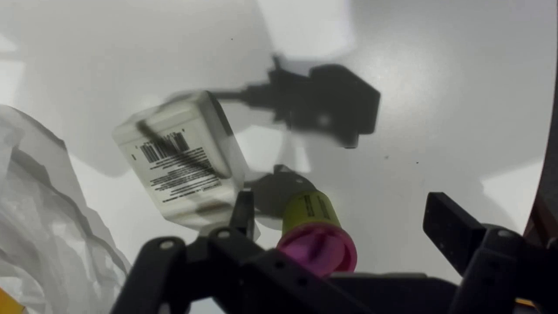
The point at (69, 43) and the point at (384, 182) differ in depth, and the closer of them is the point at (69, 43).
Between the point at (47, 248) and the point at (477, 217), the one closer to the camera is the point at (47, 248).
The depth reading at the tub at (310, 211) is 21.7cm.
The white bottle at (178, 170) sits 19.3cm from the camera.
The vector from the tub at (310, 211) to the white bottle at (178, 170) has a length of 9.0cm.
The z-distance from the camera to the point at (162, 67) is 20.1cm.
